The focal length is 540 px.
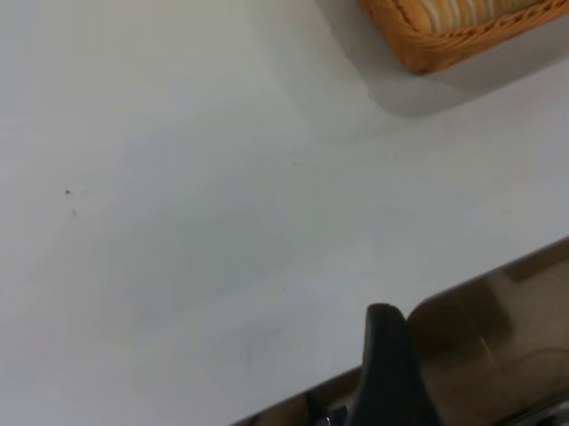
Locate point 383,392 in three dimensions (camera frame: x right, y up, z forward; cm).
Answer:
(1.5, -2.9, 9.1)

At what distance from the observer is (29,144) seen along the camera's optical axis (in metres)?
0.480

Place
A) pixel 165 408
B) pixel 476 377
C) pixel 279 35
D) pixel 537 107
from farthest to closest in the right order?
pixel 476 377 > pixel 279 35 > pixel 537 107 > pixel 165 408

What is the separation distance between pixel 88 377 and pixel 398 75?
1.169ft

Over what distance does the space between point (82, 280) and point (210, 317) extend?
0.353 feet

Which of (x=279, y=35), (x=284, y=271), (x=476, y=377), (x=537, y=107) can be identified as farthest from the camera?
(x=476, y=377)

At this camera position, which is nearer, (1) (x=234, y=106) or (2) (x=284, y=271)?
(2) (x=284, y=271)

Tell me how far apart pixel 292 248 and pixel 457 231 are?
13.1 centimetres

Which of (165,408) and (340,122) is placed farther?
(340,122)

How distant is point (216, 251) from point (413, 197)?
16.6 cm

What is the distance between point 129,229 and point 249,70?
0.588ft

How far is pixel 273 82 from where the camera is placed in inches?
19.33

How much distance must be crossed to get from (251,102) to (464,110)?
18.5 centimetres

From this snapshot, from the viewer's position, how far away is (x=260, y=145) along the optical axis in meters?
0.468

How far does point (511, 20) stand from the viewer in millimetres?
391

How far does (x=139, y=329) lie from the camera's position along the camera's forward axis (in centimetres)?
41.7

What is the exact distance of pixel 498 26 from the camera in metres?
0.389

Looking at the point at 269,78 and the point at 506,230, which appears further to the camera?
the point at 269,78

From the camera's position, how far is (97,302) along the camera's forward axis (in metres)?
0.427

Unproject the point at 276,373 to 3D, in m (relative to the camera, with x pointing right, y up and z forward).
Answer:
(-0.010, -0.113, 0.401)

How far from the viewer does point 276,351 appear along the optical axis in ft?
1.333

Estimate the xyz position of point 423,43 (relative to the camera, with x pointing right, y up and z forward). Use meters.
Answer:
(0.095, 0.126, 0.391)

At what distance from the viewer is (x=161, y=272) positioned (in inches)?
17.02
